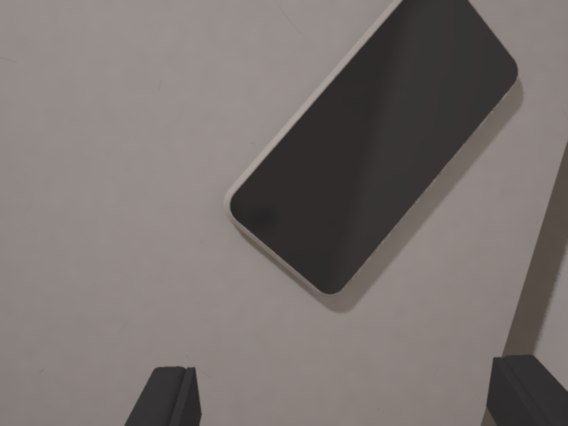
1. Is the surface at (116, 390) positioned to the left or right of the gripper in this frame?
(A) right
(B) left
(B)
2. Is the separation between the phone @ (372, 140) and the tool tip below 300 millimeters?
(A) Yes
(B) No
(A)
3. Identify whether the end effector should move up or down in the wrist image to point at the surface at (209, 3).
(A) down
(B) up
(B)
4. How far must you still advance to be level with the surface at (116, 390)?
(A) 85 millimeters
(B) 31 millimeters
(C) 51 millimeters
(D) 19 millimeters
(A)
5. In the wrist camera image, what side-to-side and up-down translation aligns the tool tip with the surface at (22, 74)?
(A) left by 118 millimeters, up by 60 millimeters
(B) right by 118 millimeters, down by 60 millimeters
(C) left by 118 millimeters, down by 60 millimeters
(D) right by 118 millimeters, up by 60 millimeters
(A)
6. L/R offset to the surface at (209, 3) from the tips?
(A) left by 46 millimeters
(B) right by 46 millimeters
(A)
